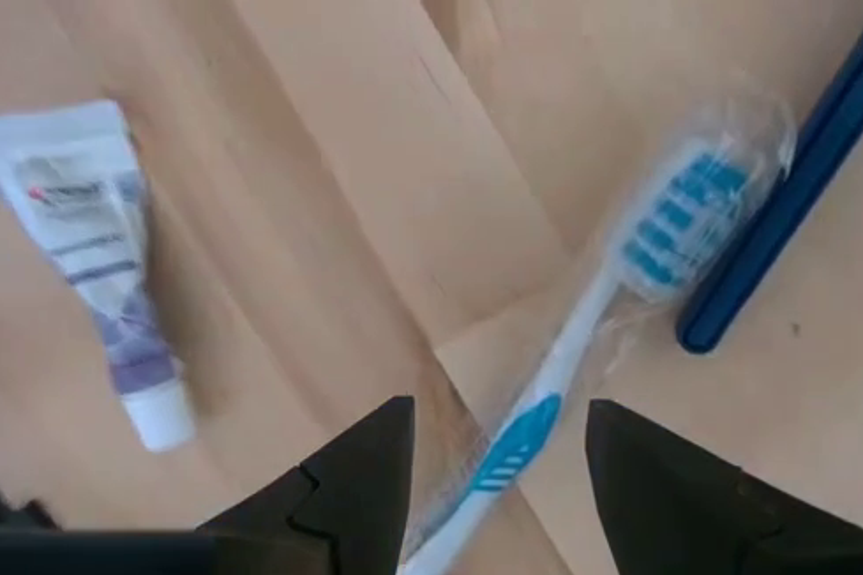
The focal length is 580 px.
From the camera's view, is it false that the tube located at (92, 247) is to the left of the gripper?
1) yes
2) no
=> 2)
To stop the tube located at (92, 247) from being pushed sideways into the white-and-blue wrapped toothbrush located at (606, 336), which side of the tube located at (92, 247) should a stopper go on, right or left, as the camera sees it?
1) left
2) right
=> 2)
If a printed copy of the photo were rotated by 180 degrees twice, where would the white-and-blue wrapped toothbrush located at (606, 336) be, left or right?
1) right
2) left
=> 1)
Sorting by position in the frame with the highest in the image listed first, which of the white-and-blue wrapped toothbrush located at (606, 336) or the tube located at (92, 247) comes first?
1) the white-and-blue wrapped toothbrush
2) the tube
=> 2)
In pixel coordinates with the origin at the top-left and y increasing downward, which has the smaller y value: the white-and-blue wrapped toothbrush located at (606, 336) or the tube located at (92, 247)?
1) the white-and-blue wrapped toothbrush
2) the tube
=> 2)
